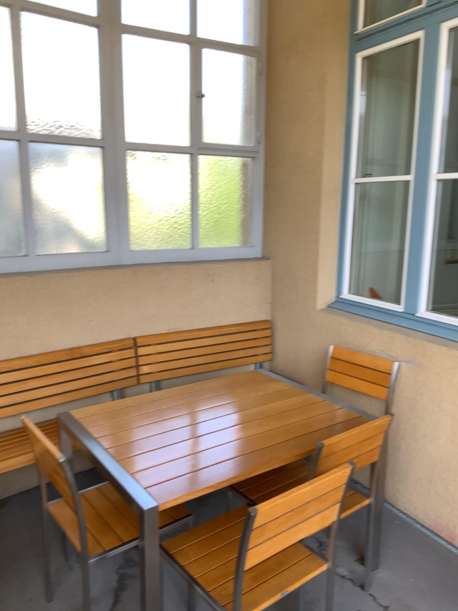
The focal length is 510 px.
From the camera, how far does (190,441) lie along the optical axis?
2.02 metres

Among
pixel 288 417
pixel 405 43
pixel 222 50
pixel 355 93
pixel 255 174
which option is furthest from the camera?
pixel 255 174

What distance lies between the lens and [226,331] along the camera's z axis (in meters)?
3.63

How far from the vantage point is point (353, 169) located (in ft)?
10.8

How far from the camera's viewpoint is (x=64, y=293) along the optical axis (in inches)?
119

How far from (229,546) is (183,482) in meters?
0.31

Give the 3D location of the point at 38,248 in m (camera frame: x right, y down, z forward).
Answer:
(-1.13, -0.30, 3.03)

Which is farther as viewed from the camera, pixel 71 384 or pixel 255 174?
pixel 255 174

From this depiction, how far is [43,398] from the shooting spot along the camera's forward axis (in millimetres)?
2938

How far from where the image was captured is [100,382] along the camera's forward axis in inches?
123

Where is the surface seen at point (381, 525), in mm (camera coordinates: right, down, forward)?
(826, 1216, 2736)

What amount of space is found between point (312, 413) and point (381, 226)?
1.84 m

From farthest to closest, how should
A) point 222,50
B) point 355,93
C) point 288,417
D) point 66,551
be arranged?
1. point 222,50
2. point 355,93
3. point 66,551
4. point 288,417

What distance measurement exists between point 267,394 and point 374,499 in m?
0.70

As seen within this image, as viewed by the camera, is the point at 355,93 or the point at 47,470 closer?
the point at 47,470

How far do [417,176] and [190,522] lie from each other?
2.23 meters

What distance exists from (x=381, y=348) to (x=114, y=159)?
6.57ft

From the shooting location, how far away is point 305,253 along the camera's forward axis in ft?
11.3

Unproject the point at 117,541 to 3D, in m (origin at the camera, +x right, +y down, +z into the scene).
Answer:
(-0.42, 0.93, 1.94)

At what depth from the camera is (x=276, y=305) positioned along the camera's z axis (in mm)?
3783

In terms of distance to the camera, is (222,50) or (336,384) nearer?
(336,384)

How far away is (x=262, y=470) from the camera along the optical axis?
1876 millimetres

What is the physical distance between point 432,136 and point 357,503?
186 cm
